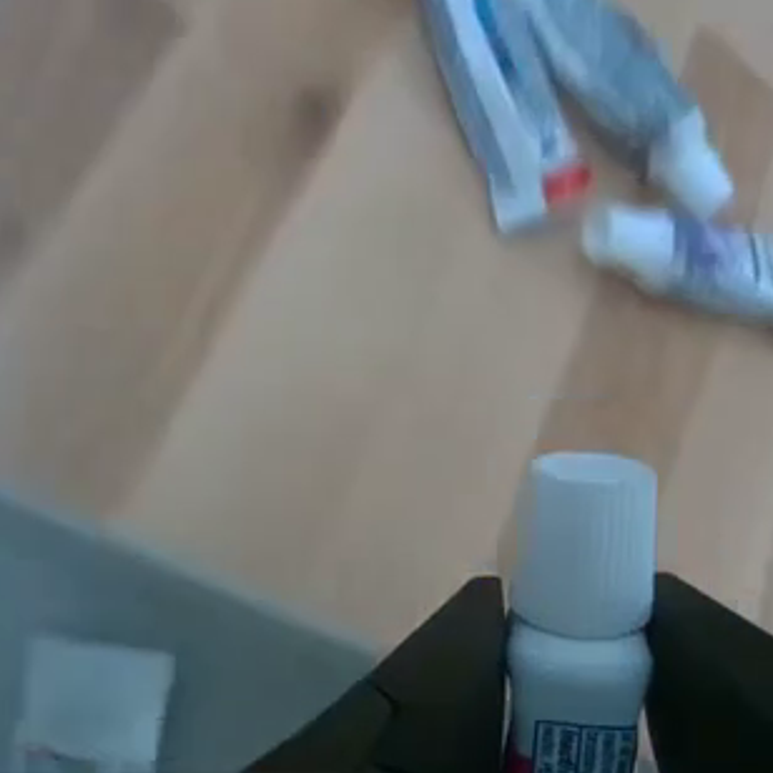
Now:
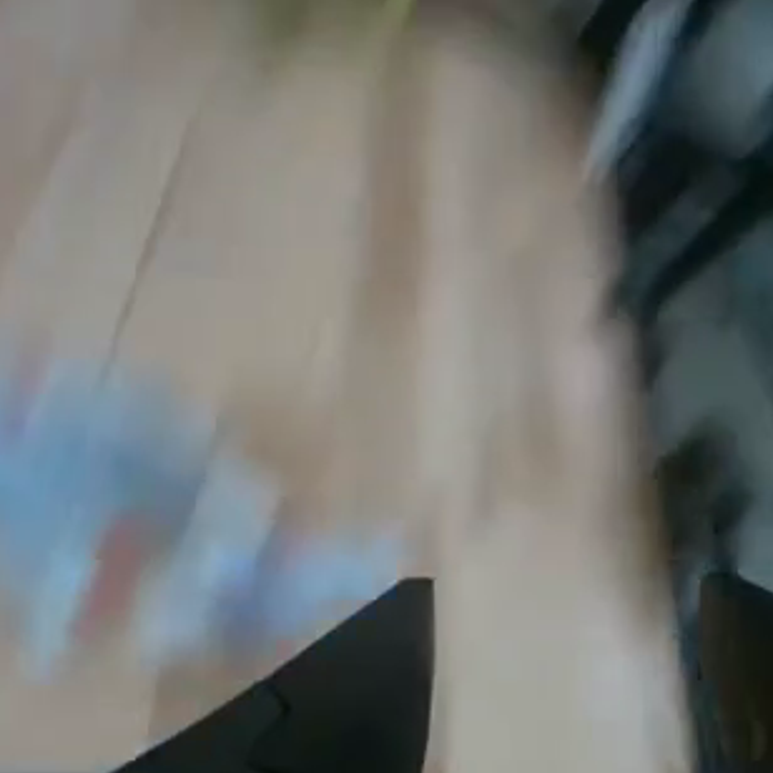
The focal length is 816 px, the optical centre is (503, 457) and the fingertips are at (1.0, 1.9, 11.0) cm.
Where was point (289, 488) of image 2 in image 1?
[734, 185]
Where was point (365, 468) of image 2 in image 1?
out of view
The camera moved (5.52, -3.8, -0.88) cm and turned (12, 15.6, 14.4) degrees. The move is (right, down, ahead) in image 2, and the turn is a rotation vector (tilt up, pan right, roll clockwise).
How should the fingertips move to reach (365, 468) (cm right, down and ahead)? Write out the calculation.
Same point in image 1: out of view, so can't triangulate
Estimated depth ≈ 33.6 cm
Right of the camera = (x - centre x) · depth / focal length = (365 - 503) · 33.6 / 816 = -5.7 cm
Down from the camera = (y - centre y) · depth / focal length = (468 - 457) · 33.6 / 816 = 0.5 cm
Offset = (right, down, depth) - fingertips = (-5.7, 0.5, 33.6) - (1.0, 1.9, 11.0) = (-6.7, -1.4, 22.6) cm
Between the fingers? no
